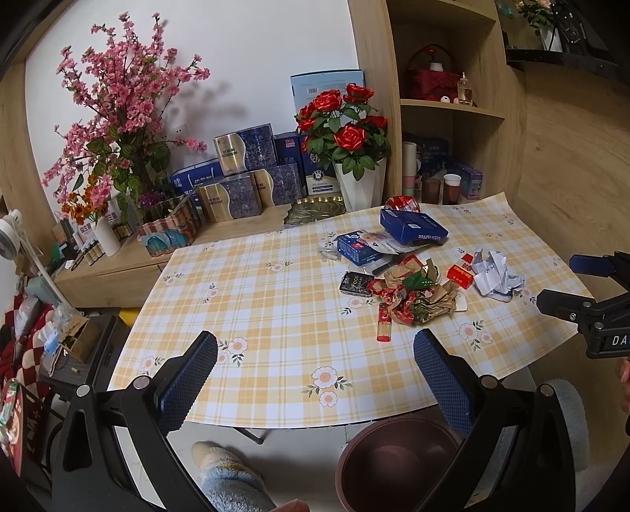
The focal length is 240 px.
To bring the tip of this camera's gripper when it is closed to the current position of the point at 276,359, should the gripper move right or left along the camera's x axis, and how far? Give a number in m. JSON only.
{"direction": "left", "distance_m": 0.062}

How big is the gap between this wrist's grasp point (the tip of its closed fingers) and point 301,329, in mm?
316

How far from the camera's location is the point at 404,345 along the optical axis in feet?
1.22

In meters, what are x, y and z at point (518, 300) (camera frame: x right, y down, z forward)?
(0.450, 0.084, 0.383)

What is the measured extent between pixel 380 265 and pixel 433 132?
772mm

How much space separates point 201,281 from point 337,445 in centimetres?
66.2

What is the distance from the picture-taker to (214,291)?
1.800ft

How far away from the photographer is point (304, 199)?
94.0 centimetres

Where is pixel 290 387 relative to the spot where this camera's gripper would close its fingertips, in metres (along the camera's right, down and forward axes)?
(-0.035, 0.162, 0.213)

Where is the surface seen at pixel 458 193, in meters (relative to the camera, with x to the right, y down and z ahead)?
(0.524, -0.247, 0.734)

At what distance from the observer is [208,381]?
0.36 metres

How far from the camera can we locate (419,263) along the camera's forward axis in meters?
0.44

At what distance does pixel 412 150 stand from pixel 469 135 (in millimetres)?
391

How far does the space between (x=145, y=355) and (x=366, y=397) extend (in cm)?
45.5

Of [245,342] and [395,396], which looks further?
[245,342]

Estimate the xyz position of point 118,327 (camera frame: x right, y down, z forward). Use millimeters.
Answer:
(-863, 289, 788)

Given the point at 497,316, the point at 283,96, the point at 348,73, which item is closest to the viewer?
the point at 497,316

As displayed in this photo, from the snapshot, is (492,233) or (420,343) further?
(492,233)

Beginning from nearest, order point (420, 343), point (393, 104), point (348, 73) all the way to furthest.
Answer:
1. point (420, 343)
2. point (393, 104)
3. point (348, 73)

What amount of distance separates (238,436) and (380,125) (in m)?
1.12

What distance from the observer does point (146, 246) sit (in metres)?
0.77

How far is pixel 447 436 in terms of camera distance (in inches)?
13.44

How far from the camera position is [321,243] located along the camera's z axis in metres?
0.65

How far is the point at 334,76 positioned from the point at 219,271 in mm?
782

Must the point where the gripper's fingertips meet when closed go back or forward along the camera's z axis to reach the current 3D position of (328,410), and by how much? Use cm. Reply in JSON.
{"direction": "forward", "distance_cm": 17.6}

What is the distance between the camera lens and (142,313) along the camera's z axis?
1.676 ft

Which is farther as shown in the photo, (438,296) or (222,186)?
(222,186)
